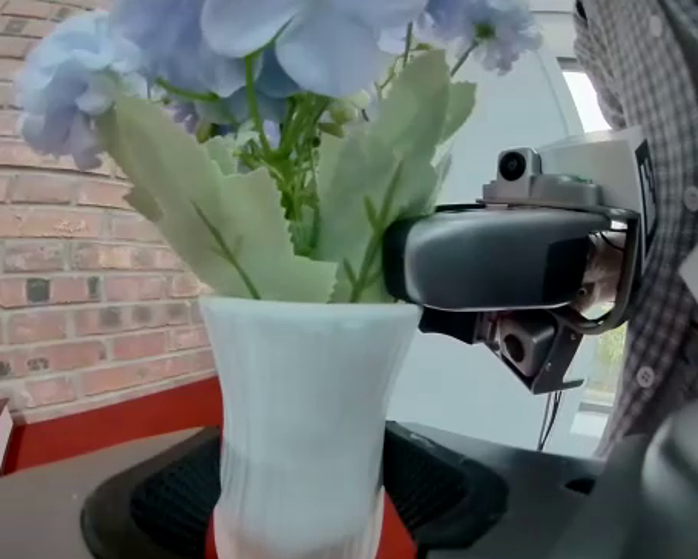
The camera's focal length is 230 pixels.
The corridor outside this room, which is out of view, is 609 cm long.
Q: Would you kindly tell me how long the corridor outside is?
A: The corridor outside is 609 cm long.
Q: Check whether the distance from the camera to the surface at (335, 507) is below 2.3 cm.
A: no
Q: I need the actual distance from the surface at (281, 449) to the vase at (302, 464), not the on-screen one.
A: 0.9 cm
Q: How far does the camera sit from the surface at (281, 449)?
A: 5.4 cm
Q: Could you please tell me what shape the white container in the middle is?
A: Roughly cylindrical, with a flared top
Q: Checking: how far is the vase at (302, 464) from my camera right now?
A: 5.5 cm
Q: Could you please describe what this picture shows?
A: A white vase of pale blue-purple flowers stands between dark gripper fingers, with a brick wall on the left and a camera-equipped device and a person in a checked shirt on the right.
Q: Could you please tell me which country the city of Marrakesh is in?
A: Marrakesh is in Morocco.
